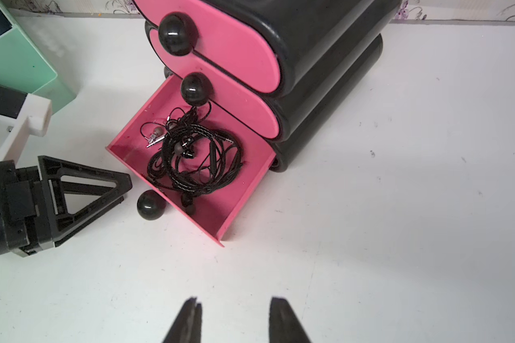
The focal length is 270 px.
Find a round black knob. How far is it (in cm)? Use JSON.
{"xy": [177, 32], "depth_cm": 20.2}
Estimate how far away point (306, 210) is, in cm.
29.1
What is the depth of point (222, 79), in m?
0.239
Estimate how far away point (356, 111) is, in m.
0.339
